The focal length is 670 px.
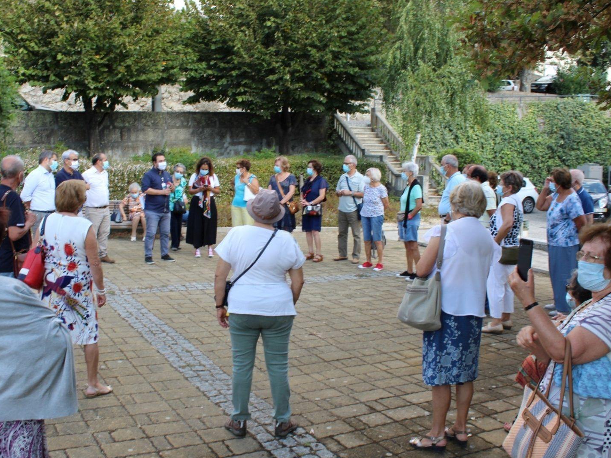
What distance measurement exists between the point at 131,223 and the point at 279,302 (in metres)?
10.4

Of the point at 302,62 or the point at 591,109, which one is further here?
the point at 591,109

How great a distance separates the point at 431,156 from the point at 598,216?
653cm

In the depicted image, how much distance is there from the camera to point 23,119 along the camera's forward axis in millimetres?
20177

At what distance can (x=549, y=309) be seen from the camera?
28.1 ft

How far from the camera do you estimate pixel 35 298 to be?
2.91 m

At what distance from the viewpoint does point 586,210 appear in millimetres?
8081

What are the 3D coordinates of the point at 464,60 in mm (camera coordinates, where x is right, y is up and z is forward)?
(1411, 1500, 6032)

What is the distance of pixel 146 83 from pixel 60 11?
10.1 feet

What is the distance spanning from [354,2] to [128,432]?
774 inches

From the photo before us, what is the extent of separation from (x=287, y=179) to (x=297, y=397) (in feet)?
21.2

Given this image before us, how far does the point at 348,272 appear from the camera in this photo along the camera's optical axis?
1094 centimetres

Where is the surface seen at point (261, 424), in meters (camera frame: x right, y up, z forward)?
(-0.32, -1.43, 4.92)

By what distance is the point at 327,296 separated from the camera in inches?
361

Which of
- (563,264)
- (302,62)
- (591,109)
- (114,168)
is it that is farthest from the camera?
(591,109)

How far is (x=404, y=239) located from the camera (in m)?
10.2

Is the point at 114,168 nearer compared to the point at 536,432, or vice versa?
the point at 536,432

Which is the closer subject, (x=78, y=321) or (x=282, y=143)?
(x=78, y=321)

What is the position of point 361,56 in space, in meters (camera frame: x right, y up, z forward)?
(1.85, 5.67, 22.19)

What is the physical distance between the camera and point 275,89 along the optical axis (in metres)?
21.4

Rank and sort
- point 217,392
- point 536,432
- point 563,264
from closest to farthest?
point 536,432
point 217,392
point 563,264

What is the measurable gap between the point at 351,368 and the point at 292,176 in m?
5.78

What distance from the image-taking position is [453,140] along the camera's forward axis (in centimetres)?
2814
